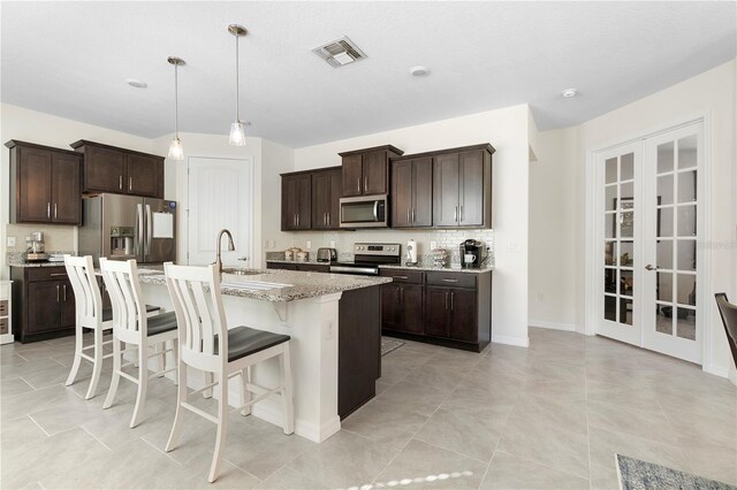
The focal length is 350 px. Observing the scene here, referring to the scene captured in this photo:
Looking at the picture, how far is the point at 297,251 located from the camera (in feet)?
18.4

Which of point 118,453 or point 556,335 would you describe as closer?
point 118,453

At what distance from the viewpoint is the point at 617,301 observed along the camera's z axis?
409 cm

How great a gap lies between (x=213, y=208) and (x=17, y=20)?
286 cm

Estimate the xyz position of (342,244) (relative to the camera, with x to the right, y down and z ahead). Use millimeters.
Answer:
(-398, -9, 5430)

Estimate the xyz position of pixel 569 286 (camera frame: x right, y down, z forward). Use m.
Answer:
(2.60, 0.54, 4.57)

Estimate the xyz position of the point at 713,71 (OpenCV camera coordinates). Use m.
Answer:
(3.00, -1.51, 3.08)

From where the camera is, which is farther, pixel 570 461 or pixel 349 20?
pixel 349 20

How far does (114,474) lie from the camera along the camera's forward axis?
171 centimetres

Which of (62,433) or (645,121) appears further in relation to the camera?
(645,121)

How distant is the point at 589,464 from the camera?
1.82 meters

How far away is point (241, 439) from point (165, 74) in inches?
124

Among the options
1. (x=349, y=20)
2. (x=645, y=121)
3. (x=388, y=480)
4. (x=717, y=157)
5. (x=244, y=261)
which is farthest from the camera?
(x=244, y=261)

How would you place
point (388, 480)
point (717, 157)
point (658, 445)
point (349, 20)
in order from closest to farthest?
point (388, 480) → point (658, 445) → point (349, 20) → point (717, 157)

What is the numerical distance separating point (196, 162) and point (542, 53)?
4.42 meters

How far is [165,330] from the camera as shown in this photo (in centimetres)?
236

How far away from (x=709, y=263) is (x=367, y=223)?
3376 mm

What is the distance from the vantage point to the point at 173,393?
262 cm

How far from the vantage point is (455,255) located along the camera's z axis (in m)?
4.41

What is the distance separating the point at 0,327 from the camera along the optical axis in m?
3.81

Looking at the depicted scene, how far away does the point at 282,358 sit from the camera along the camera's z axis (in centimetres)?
203

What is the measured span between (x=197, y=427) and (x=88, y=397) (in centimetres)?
101

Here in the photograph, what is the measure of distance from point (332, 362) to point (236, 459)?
679 millimetres
